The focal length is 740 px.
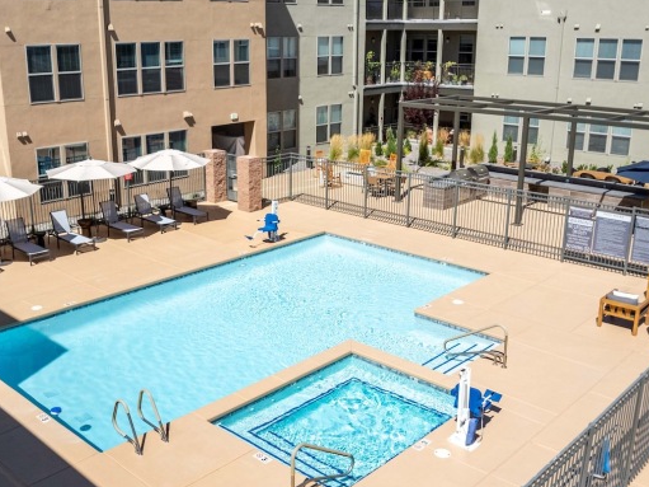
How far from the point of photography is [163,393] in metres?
13.4

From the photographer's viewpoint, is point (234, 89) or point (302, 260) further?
point (234, 89)

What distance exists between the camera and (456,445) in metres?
11.2

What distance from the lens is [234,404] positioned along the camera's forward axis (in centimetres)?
1237

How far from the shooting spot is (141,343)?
15.5 meters

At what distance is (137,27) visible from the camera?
23586 millimetres

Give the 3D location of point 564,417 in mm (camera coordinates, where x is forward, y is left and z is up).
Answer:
(12229, -3891, -2833)

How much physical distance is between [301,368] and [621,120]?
13.8m

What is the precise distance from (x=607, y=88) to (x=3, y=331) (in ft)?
82.3

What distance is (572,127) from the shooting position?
24.6 metres

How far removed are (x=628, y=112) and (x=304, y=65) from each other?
13.6 meters

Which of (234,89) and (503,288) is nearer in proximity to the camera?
(503,288)

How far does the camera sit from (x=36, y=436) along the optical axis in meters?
11.2

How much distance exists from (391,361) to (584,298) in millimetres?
5982

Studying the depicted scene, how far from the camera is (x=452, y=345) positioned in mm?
15616

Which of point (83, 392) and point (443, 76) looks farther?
point (443, 76)

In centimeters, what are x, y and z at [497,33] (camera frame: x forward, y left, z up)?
(3314, -755, 919)

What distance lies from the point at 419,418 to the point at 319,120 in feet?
72.5

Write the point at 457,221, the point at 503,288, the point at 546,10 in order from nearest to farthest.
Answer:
the point at 503,288
the point at 457,221
the point at 546,10

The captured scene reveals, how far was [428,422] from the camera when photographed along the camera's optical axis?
1251 centimetres

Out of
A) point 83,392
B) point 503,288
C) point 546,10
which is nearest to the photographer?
point 83,392

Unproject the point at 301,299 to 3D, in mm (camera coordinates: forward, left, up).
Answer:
(18089, 568, -1373)

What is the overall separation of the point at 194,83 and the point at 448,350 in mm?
14736
